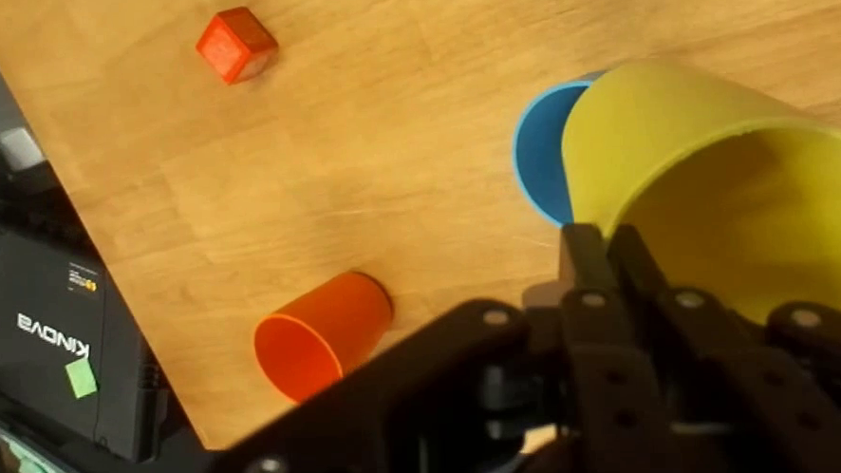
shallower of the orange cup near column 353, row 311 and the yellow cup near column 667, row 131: yellow cup
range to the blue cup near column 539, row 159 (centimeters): 35.4
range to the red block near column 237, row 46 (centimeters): 46.4
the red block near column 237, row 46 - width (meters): 0.045
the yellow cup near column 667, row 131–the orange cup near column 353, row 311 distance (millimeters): 368
